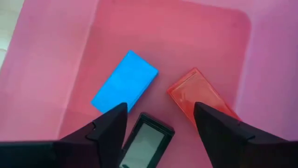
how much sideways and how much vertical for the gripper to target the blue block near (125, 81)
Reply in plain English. Adjust 1.2 inches to the left and 0.3 inches up.
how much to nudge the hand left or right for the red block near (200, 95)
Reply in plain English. Should be 1.4 inches to the right.
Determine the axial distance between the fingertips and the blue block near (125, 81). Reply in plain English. The blue block near (125, 81) is 1.4 inches ahead.
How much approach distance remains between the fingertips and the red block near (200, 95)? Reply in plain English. 1.0 inches in the pointing direction.
